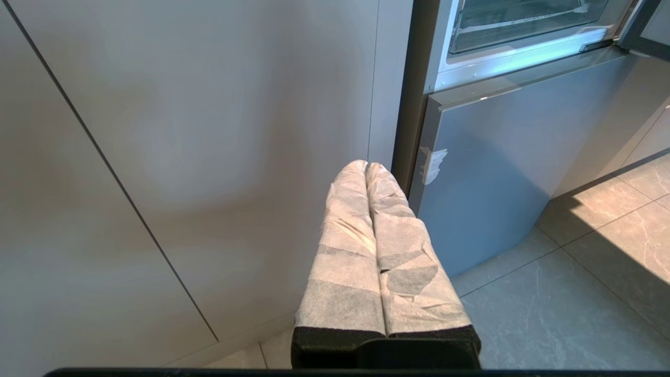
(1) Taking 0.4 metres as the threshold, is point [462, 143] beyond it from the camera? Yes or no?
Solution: yes
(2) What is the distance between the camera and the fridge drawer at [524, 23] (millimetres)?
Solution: 770 millimetres
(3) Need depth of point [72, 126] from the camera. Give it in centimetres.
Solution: 43.6 centimetres
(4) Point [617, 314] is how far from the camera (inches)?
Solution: 46.6 inches
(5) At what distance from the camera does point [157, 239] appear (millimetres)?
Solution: 624 millimetres
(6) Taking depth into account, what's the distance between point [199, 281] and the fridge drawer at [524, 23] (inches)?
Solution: 36.9 inches
